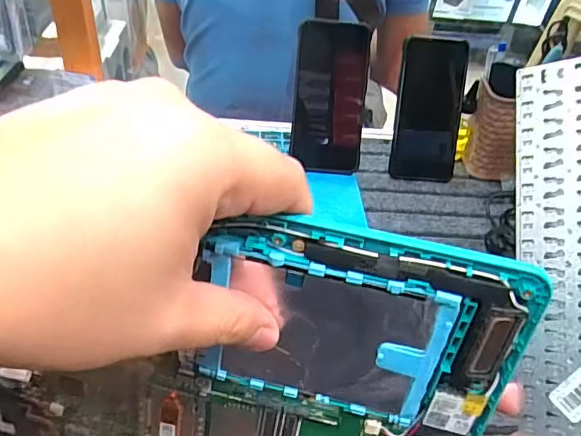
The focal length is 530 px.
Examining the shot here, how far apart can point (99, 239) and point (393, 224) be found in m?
0.449

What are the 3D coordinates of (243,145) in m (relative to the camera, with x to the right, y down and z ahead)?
(-0.015, -0.023, 0.165)

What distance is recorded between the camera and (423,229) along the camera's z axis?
1.834 feet

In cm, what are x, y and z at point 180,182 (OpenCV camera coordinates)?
(-3.1, -1.0, 14.8)

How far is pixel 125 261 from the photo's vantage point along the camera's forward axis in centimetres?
14.3

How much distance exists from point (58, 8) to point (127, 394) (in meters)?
0.482

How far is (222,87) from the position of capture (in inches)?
33.81

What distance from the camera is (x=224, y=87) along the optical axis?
0.858 meters

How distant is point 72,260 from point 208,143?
4.9 cm

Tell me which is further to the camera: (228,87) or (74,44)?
(228,87)

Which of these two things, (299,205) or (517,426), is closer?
(299,205)

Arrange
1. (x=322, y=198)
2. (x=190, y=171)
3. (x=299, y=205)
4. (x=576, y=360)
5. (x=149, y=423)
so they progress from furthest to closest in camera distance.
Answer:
(x=322, y=198), (x=576, y=360), (x=149, y=423), (x=299, y=205), (x=190, y=171)

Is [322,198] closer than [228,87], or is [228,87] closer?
[322,198]

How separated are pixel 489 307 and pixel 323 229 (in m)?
0.068

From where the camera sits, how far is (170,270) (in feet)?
0.516

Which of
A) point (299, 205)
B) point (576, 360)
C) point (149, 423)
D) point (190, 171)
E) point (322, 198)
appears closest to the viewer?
point (190, 171)

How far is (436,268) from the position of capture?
195 millimetres

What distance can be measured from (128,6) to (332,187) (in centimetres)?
70.4

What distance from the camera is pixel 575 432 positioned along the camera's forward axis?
0.310 meters

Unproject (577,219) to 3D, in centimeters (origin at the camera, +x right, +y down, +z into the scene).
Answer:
(17.5, 0.1, 32.0)

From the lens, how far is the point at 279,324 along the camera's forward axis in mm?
220

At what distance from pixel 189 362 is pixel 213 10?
683 mm

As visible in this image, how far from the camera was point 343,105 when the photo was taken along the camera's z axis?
1.958ft
